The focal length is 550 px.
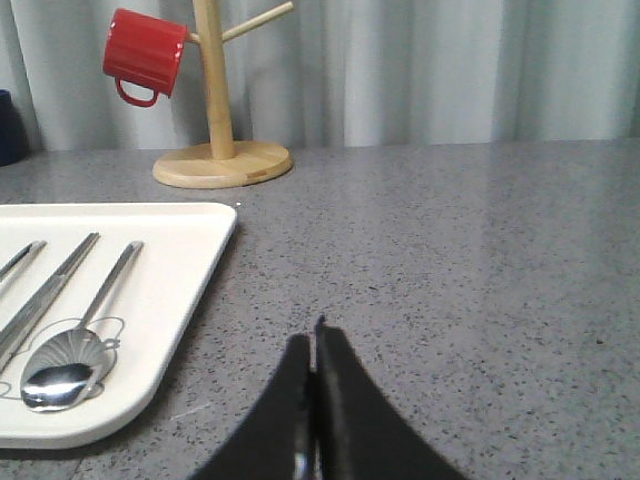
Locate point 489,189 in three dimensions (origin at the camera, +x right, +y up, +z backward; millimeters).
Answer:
(156, 46, -509)

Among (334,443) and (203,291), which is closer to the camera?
(334,443)

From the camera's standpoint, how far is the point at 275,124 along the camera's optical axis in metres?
0.664

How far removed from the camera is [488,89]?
62.9 cm

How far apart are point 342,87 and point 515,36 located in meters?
0.197

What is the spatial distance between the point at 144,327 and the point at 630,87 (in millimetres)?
587

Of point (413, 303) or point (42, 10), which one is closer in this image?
point (413, 303)

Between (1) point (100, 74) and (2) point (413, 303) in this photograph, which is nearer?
(2) point (413, 303)

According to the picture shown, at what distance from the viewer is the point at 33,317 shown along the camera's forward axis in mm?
320

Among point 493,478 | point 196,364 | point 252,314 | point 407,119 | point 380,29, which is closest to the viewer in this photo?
point 493,478

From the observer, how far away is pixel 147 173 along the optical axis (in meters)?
0.589

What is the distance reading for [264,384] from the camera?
26.6 centimetres

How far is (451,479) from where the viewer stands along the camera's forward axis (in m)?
0.066

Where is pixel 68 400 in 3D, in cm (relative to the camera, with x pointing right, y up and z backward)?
(-11.6, -7.4, -25.5)

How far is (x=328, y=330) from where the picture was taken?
0.114 meters

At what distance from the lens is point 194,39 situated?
53.5 centimetres

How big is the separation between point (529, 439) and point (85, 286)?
0.277m

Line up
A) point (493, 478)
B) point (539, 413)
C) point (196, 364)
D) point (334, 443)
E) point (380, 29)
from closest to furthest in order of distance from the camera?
point (334, 443)
point (493, 478)
point (539, 413)
point (196, 364)
point (380, 29)

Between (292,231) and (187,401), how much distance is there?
0.653 ft

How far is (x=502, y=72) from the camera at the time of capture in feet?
2.033

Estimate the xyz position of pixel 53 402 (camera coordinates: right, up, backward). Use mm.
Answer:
(-122, -74, -253)

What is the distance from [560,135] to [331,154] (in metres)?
0.270

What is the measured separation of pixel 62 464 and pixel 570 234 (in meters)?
0.359
